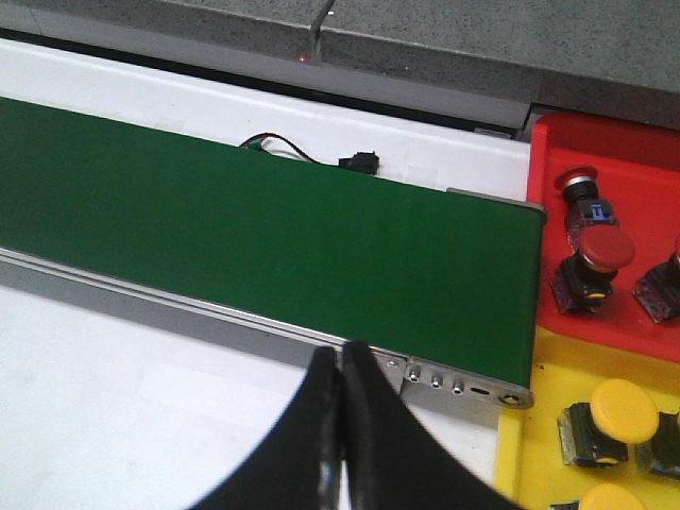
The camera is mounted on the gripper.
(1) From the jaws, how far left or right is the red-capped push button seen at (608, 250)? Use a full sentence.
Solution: The side offset from the fingertips to the red-capped push button seen at (608, 250) works out to 0.189 m to the right.
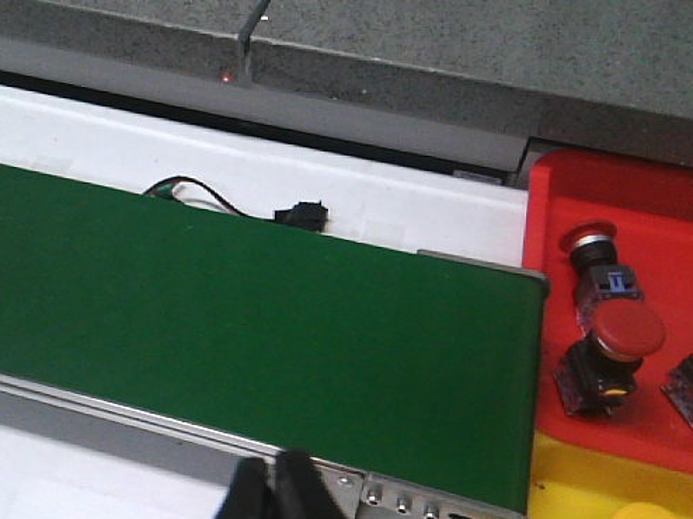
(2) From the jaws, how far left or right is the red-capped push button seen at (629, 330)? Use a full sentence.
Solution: The side offset from the fingertips to the red-capped push button seen at (629, 330) works out to 0.191 m to the right.
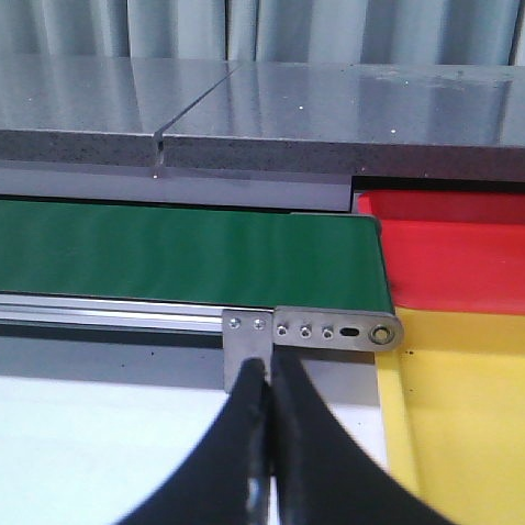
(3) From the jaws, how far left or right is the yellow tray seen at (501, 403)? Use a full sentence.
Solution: The side offset from the fingertips to the yellow tray works out to 0.152 m to the right.
